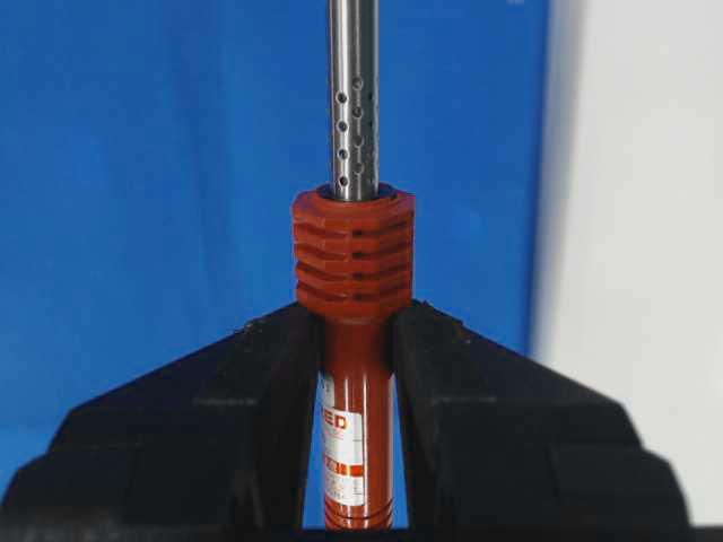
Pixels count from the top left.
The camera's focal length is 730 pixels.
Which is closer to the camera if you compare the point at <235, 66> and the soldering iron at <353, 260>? The soldering iron at <353, 260>
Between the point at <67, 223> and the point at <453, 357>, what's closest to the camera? The point at <453, 357>
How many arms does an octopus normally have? An octopus normally has eight arms.
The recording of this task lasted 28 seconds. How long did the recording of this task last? The recording lasted 28 seconds.
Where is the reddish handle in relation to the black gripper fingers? Between the gripper fingers
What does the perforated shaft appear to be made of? Metal
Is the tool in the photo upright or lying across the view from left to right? Upright in the view
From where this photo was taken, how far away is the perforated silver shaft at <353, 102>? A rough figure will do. 135 mm
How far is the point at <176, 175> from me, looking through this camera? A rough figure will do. 251 mm
